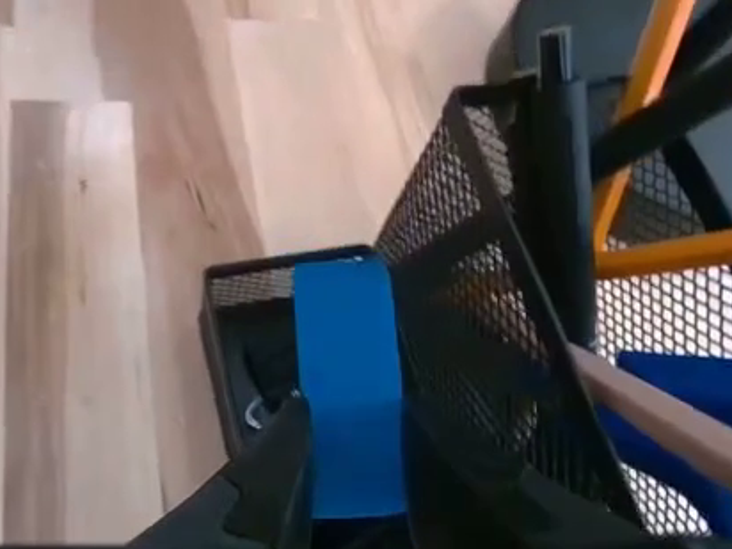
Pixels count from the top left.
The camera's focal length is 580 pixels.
Measured across, the blue block near <343, 295> comes to 1.8 centimeters.
Physically, the blue block near <343, 295> is about 4.7 centimeters in length.
